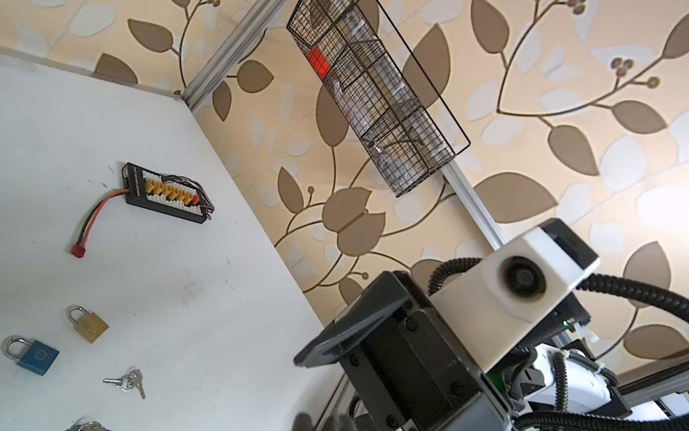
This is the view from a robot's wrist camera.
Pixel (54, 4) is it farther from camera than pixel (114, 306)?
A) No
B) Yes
B
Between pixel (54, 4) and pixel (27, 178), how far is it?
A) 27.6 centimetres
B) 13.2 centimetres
A
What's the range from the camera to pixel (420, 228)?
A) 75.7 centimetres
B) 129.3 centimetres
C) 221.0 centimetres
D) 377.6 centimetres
A
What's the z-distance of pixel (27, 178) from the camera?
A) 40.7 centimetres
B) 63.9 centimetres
A
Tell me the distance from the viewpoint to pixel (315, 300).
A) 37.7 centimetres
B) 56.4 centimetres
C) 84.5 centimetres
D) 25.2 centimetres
C
